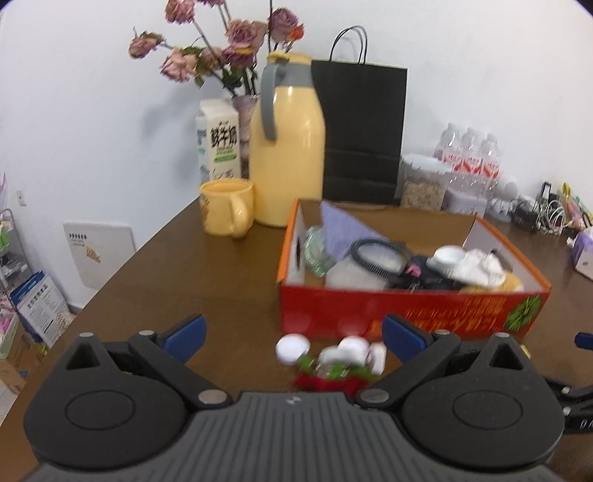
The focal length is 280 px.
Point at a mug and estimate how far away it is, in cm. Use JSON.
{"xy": [225, 200], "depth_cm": 43.7}
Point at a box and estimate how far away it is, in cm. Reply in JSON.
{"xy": [217, 122], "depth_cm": 50.2}
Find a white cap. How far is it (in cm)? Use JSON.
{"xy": [293, 345], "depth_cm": 25.1}
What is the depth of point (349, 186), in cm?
60.3
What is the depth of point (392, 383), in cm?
6.6
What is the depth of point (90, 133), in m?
0.702
